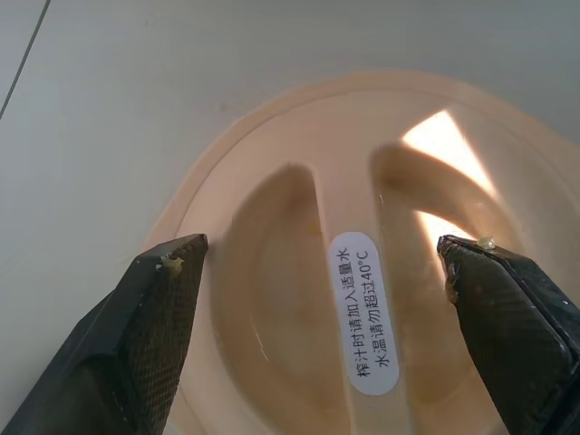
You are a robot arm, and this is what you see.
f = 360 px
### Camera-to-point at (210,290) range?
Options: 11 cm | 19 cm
11 cm

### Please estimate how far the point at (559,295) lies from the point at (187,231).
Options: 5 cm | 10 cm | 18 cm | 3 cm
10 cm

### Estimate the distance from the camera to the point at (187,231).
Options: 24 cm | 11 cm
11 cm

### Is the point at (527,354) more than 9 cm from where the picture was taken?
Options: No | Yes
No

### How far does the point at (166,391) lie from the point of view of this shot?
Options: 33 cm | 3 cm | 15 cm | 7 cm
7 cm

